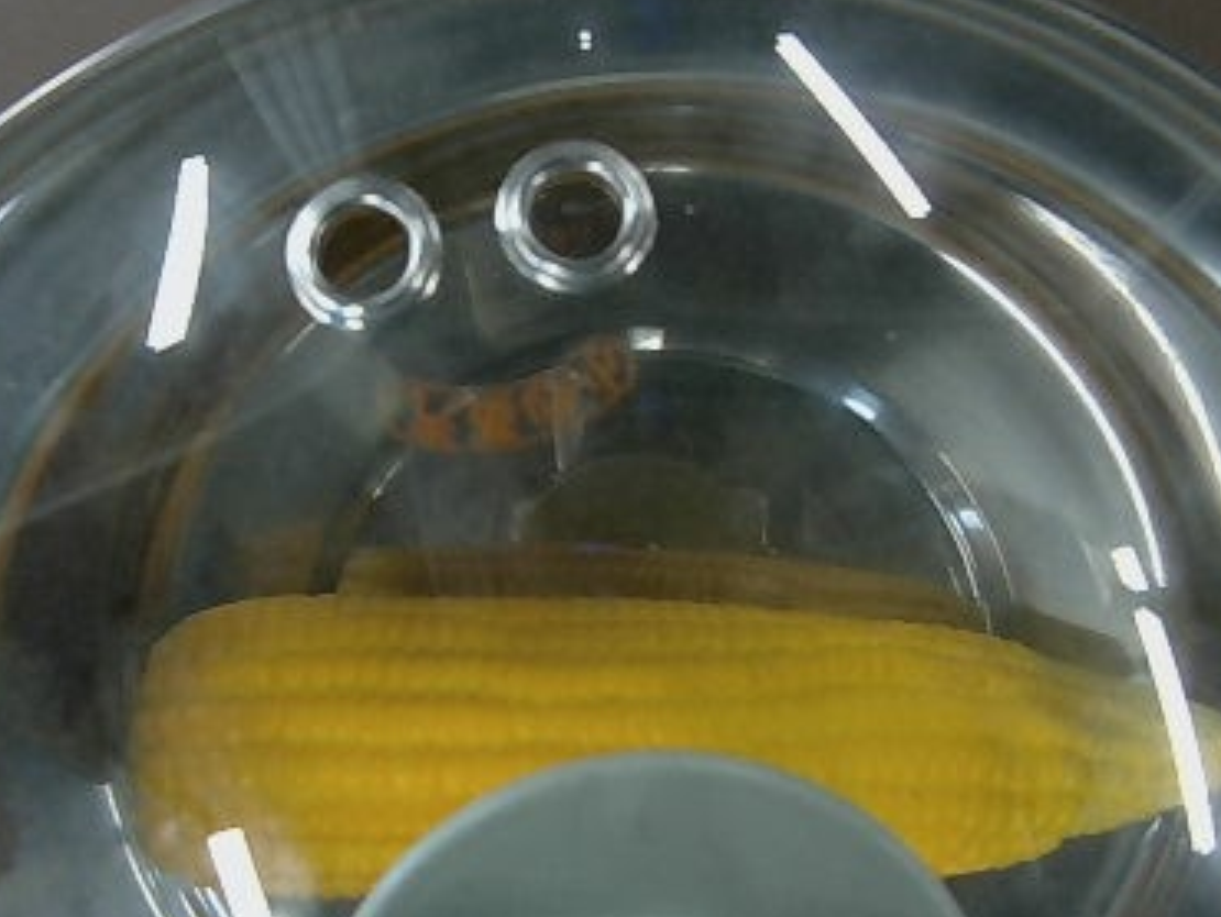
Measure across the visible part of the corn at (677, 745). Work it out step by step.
Real span ≈ 15.4 cm
Edges: (133, 745), (1169, 745)
Span in the image = 1169 - 133 = 1036 px
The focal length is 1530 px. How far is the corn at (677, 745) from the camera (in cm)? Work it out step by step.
Depth = focal length × real span / span in the image = 1530 × 15.4 / 1036 = 22.7 cm
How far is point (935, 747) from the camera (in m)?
0.229
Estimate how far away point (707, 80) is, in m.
0.203
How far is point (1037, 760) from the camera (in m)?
0.228
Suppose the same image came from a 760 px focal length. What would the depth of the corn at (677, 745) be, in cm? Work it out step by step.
Depth = focal length × real span / span in the image = 760 × 15.4 / 1036 = 11.3 cm
